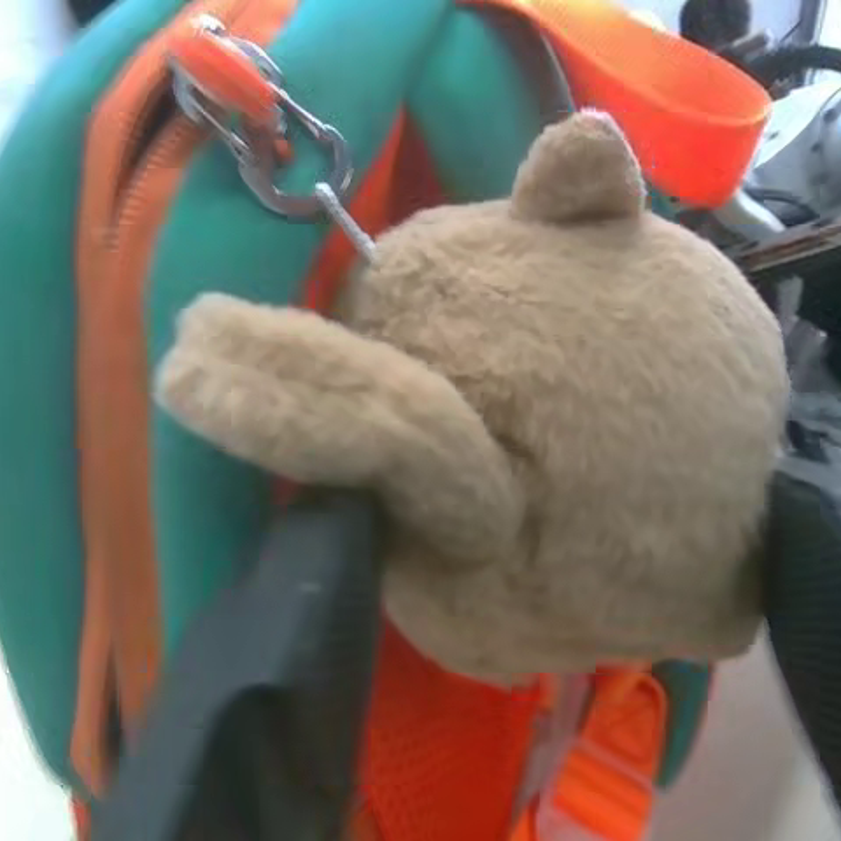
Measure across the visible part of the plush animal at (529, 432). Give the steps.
Physical span ≈ 7.3 cm
Opposite edges: (374, 250), (722, 658)
Span in the image = √((722 - 374)² + (658 - 250)²) = 536 px
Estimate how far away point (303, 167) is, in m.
0.10
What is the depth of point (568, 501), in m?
0.08
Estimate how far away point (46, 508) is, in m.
0.11
